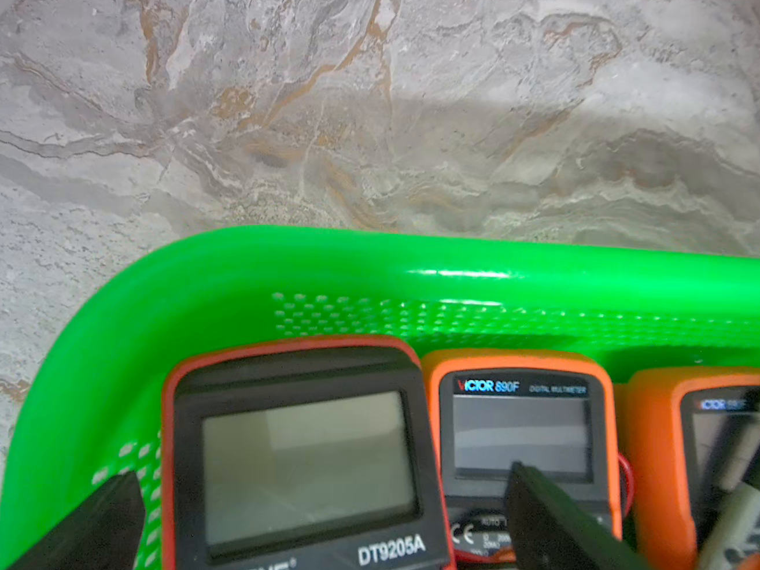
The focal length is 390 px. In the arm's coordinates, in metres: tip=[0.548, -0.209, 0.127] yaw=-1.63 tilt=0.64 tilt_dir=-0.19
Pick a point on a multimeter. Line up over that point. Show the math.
Multimeter: at (304, 509)
Spot straight below the gripper: (317, 460)
Offset right in the image: about -0.004 m
Offset up in the image: about -0.011 m
Image right, in the arm's axes = (cos(yaw), sin(yaw)) = (cos(-1.63), sin(-1.63)) = (-0.059, -0.998)
Image up, in the arm's axes = (-sin(yaw), cos(yaw)) = (0.998, -0.059)
Move = offset right * image right + offset up * image up = -0.004 * (-0.059, -0.998) + (-0.011) * (0.998, -0.059) = (-0.011, 0.005) m
Goal = tip + move = (0.548, -0.209) + (-0.011, 0.005) = (0.537, -0.204) m
Distance to move = sqrt((-0.011)^2 + 0.005^2) = 0.012 m
Lined up before the move (within 0.02 m)? 0.012 < 0.02, so yes
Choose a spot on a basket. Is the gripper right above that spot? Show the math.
Basket: at (635, 308)
Spot straight below the gripper: (317, 460)
Offset right in the image: about 0.105 m
Offset up in the image: about 0.041 m
Image right, in the arm's axes = (cos(yaw), sin(yaw)) = (cos(-1.63), sin(-1.63)) = (-0.059, -0.998)
Image up, in the arm's axes = (-sin(yaw), cos(yaw)) = (0.998, -0.059)
Move = offset right * image right + offset up * image up = 0.105 * (-0.059, -0.998) + 0.041 * (0.998, -0.059) = (0.035, -0.107) m
Goal = tip + move = (0.548, -0.209) + (0.035, -0.107) = (0.583, -0.316) m
Distance to move = sqrt(0.035^2 + (-0.107)^2) = 0.113 m
Lined up (within 0.02 m)? 0.113 >= 0.02, so no
